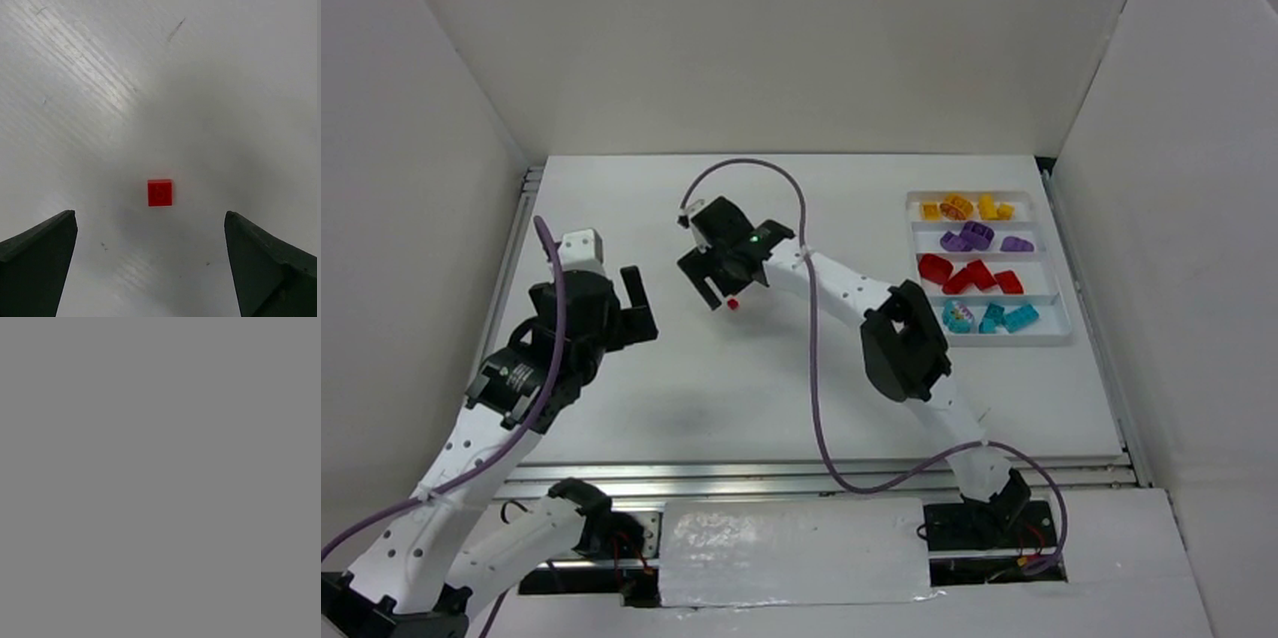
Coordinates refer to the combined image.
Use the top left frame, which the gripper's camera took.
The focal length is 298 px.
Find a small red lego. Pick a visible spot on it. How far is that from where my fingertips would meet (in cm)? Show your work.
Where the fingertips would meet: at (149, 217), depth: about 14.9 cm
Small red lego: at (160, 193), depth: about 19.7 cm
Forward = object depth - fingertip depth = 19.7 - 14.9 = 4.8 cm
Right of the fingertips: about 0.5 cm
Down from the fingertips: about -1.0 cm
Distance = sqrt(forward^2 + right^2 + down^2) = sqrt(4.8^2 + 0.5^2 + (-1.0)^2) = 4.9 cm
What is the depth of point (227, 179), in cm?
20.4
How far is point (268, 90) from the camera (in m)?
0.191
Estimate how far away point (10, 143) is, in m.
0.193
